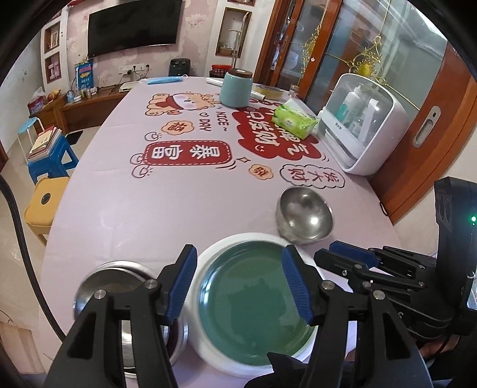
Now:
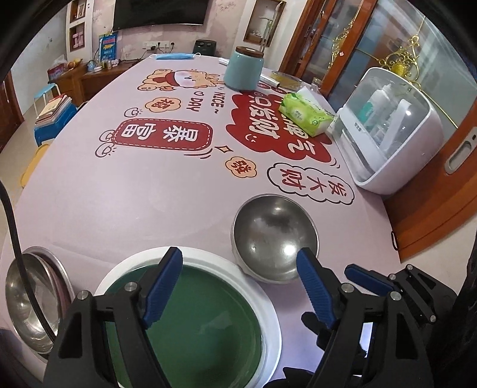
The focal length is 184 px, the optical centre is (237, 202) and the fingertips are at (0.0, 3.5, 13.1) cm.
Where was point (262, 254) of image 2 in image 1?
[300, 227]
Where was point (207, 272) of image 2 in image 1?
[273, 243]
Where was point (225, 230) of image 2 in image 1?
[269, 218]
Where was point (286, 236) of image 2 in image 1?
[311, 212]
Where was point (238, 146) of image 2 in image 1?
[253, 155]
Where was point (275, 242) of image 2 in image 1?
[305, 218]
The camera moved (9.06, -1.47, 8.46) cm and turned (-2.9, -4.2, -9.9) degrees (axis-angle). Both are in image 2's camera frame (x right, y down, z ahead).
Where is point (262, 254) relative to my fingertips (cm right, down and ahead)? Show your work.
Same point in image 1: (300, 227)
Lens distortion: too large to triangulate
Estimated depth: about 20.9 cm
Right of the camera: about 2.9 cm
Down from the camera: about 6.1 cm
Offset = (right, down, depth) - fingertips = (2.9, 6.1, 20.9) - (0.0, 3.5, 13.1) = (2.9, 2.6, 7.8) cm
Between the fingers? no
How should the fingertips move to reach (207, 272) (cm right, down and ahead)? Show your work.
Same point in image 1: (273, 243)
Lens distortion: small
With the camera's turn undone = (273, 243) rotated by (2.9, 4.2, 9.9) degrees = (280, 241)
Parallax in x = 280 - 207 = 73 px
Pixels from centre = 280 - 237 = 43 px
Depth = (focal length * move right - pixels from centre * move ahead) / parallax = (184 * 9.06 - 43 * 8.46) / 73 = (1667.04 - 363.78) / 73 = 1303.26 / 73 = 17.9 cm
Right of the camera: about -3.1 cm
Down from the camera: about 7.3 cm
Offset = (right, down, depth) - fingertips = (-3.1, 7.3, 17.9) - (0.0, 3.5, 13.1) = (-3.1, 3.8, 4.8) cm
Between the fingers? no
